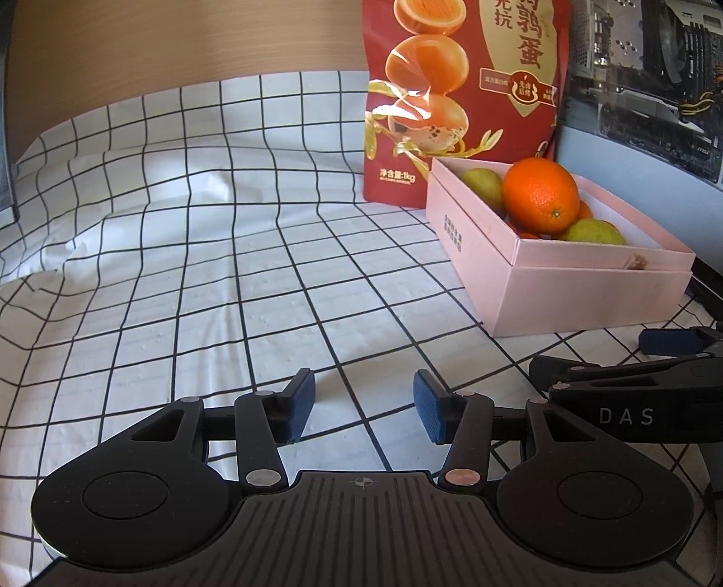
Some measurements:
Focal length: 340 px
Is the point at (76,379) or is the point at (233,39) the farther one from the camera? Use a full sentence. For the point at (76,379) versus the point at (233,39), the deeper object is the point at (233,39).
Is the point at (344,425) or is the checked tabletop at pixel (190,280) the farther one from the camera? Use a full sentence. For the point at (344,425) versus the checked tabletop at pixel (190,280), the deeper object is the checked tabletop at pixel (190,280).
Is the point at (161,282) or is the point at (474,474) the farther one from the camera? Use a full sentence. For the point at (161,282) versus the point at (474,474), the deeper object is the point at (161,282).
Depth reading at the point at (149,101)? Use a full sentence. From where the picture was taken, the point at (149,101) is about 28.3 centimetres away.
